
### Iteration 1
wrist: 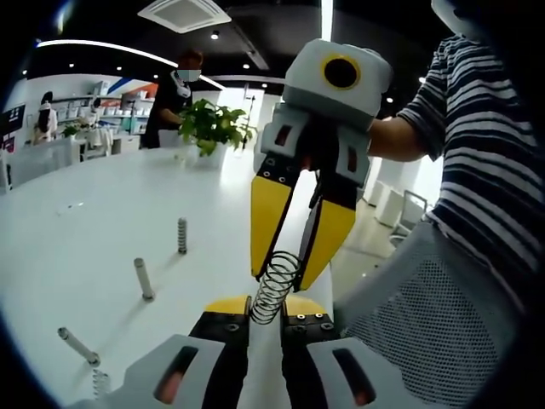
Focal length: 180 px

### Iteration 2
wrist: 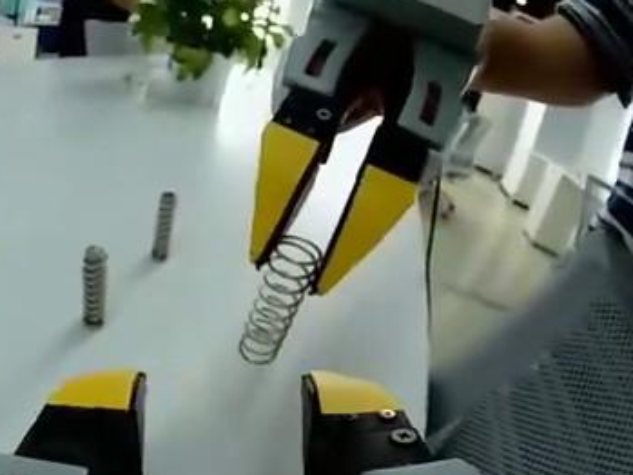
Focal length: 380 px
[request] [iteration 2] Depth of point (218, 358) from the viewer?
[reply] 228 mm
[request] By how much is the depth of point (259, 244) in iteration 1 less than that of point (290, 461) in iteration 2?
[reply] 104 mm
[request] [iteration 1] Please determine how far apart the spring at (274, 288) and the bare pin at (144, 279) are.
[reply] 153 mm
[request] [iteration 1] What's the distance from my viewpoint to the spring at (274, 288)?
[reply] 76 mm
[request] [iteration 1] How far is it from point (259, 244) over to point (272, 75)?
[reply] 5529 mm
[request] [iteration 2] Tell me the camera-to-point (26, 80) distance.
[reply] 658 mm
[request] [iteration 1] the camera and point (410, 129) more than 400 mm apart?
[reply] No
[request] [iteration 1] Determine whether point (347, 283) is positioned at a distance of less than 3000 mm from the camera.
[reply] Yes
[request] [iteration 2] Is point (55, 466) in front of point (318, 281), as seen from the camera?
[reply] Yes
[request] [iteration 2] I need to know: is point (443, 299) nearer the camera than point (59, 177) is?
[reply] No
